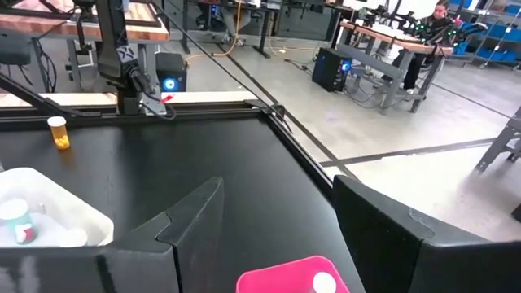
The correct sideways move for the gripper to avoid the pink bin at pixel (286, 277) is to the left.
In the image, the sideways direction away from the white cap at pixel (321, 277) for the gripper is left.
